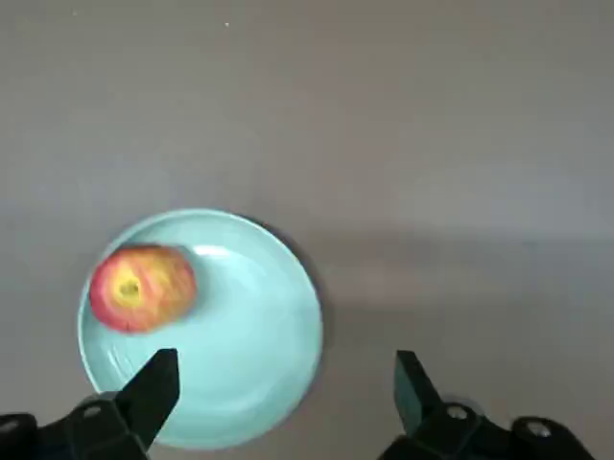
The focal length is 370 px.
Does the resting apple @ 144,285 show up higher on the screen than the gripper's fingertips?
yes
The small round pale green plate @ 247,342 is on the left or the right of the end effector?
left
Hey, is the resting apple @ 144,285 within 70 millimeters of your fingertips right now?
no
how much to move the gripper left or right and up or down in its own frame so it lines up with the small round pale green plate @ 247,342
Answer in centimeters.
4.8 centimeters to the left and 6.4 centimeters down
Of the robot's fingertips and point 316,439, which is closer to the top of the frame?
the robot's fingertips
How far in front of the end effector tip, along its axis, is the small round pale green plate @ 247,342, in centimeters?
16.2 centimeters
